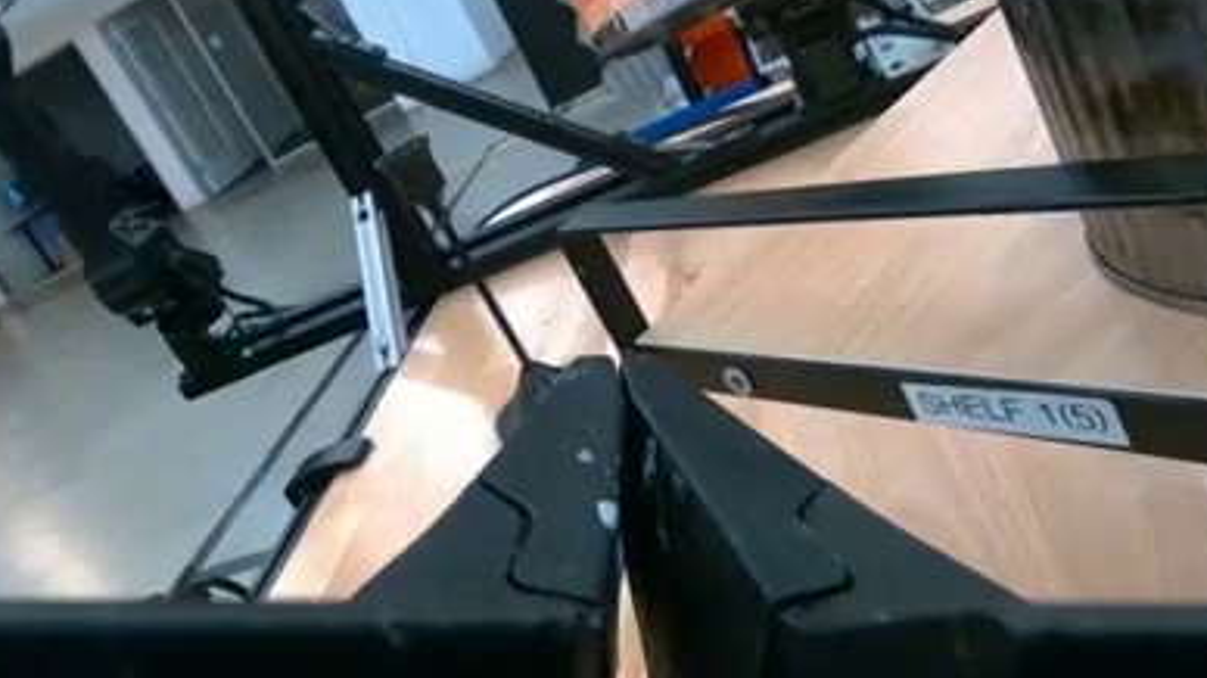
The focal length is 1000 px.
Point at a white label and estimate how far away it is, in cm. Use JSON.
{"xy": [1015, 408], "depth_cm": 15.7}
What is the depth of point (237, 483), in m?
2.87
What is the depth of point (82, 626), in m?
0.03
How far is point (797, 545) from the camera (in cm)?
6.4
